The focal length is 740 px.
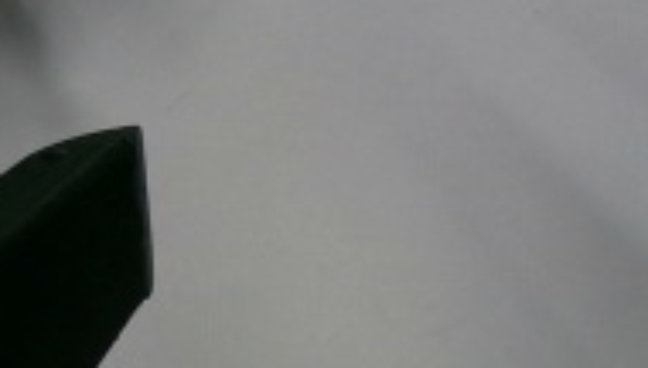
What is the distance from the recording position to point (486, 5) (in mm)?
268

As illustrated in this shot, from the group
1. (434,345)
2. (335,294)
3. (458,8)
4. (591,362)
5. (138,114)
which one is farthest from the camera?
(138,114)

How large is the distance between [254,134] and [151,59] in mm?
72

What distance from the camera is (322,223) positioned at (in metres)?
0.261

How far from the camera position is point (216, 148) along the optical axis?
0.295 m

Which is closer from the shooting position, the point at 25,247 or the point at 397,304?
the point at 25,247

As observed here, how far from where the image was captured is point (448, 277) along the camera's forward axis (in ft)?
0.766

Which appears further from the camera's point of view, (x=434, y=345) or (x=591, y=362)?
(x=434, y=345)

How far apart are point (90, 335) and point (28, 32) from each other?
324 millimetres

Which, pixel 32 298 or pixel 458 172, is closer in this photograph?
pixel 32 298

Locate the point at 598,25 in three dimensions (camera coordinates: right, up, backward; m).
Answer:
(0.096, 0.055, -0.244)

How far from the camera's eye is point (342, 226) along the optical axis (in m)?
0.257

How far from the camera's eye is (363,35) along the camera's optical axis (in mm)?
287

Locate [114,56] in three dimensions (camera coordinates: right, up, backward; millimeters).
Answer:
(-92, 58, -341)

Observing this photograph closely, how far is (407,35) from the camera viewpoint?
27.8cm

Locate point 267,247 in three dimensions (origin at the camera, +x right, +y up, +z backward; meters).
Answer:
(-0.018, -0.021, -0.267)

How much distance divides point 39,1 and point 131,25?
0.067m

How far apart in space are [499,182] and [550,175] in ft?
0.055

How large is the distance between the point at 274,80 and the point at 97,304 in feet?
0.710

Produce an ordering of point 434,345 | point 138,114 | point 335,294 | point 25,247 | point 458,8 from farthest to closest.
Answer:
point 138,114, point 458,8, point 335,294, point 434,345, point 25,247

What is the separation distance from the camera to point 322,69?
11.36 inches

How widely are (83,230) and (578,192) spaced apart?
17.6 cm

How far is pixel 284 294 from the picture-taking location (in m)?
0.257
